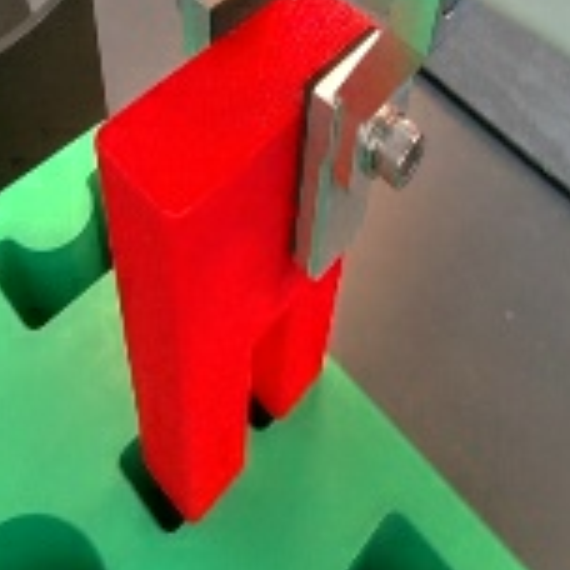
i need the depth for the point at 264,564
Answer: 6.8 inches
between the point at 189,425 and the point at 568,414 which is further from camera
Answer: the point at 568,414
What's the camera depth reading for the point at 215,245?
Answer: 4.5 inches
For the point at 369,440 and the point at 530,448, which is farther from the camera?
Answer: the point at 530,448
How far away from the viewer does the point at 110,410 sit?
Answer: 7.5 inches
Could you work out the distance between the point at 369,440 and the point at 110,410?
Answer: 3.4 inches
